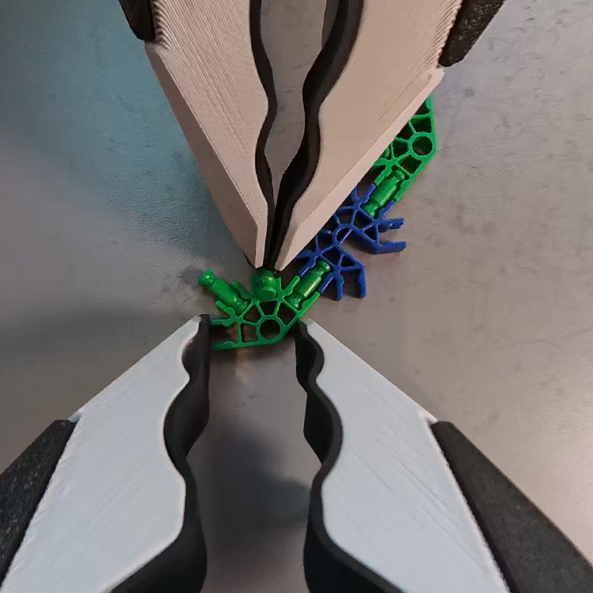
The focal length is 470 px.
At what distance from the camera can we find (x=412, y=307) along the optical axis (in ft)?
0.53

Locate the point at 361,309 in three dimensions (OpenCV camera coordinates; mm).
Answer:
(21, 6, 159)

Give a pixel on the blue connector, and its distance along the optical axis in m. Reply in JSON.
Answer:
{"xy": [341, 238], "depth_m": 0.159}

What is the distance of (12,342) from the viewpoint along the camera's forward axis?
148mm

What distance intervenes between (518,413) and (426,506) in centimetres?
9.5

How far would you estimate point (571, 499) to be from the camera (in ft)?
0.49

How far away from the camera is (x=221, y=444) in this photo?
0.15m

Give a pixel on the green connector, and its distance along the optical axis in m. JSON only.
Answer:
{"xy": [264, 330], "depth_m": 0.153}

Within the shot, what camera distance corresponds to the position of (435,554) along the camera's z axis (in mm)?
66

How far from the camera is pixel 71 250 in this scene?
0.512ft

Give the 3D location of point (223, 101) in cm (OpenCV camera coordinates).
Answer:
(-1.6, -3.9, 10.8)

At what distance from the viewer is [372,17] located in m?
0.10

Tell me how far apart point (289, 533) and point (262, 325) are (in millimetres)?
67

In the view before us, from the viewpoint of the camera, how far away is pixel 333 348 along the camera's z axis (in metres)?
0.12
